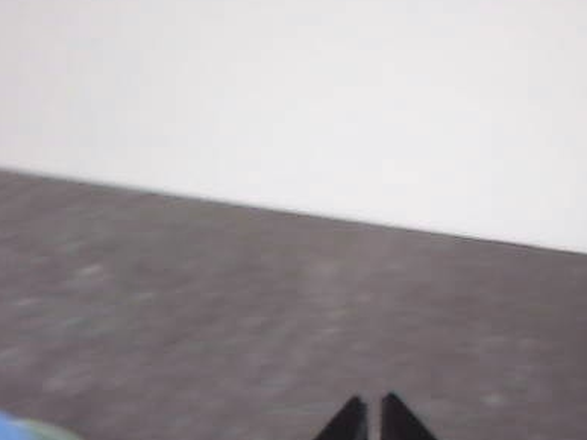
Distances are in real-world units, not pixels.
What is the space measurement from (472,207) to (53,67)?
514 millimetres

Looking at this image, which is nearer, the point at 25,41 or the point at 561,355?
the point at 561,355

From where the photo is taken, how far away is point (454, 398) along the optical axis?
1.629 feet

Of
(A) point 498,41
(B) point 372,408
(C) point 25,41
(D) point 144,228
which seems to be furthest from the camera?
(C) point 25,41

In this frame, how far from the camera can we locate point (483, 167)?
27.80 inches

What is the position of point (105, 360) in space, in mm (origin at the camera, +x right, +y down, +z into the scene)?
(-148, 112, 560)

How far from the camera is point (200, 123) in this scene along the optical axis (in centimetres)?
80.9

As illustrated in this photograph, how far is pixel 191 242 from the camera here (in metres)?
0.751

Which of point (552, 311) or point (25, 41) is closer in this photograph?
point (552, 311)

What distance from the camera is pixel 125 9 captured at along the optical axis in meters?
0.789

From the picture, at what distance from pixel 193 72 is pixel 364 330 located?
1.214 ft

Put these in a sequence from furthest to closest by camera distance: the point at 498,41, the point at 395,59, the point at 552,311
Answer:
the point at 395,59 > the point at 498,41 > the point at 552,311

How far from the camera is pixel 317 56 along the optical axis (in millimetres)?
727

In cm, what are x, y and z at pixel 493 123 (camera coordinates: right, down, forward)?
(20.4, -9.9, 68.5)

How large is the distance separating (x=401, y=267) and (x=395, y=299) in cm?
6.4

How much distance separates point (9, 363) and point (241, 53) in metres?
0.389

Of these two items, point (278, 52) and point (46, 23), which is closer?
point (278, 52)

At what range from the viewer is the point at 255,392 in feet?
1.681

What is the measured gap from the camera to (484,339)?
56.5 centimetres

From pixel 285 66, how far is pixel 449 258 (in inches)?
10.60

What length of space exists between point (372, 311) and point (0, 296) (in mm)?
340

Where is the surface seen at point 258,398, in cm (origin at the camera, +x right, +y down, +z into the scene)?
(-2.6, 13.2, 50.7)

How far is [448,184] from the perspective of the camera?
727 mm
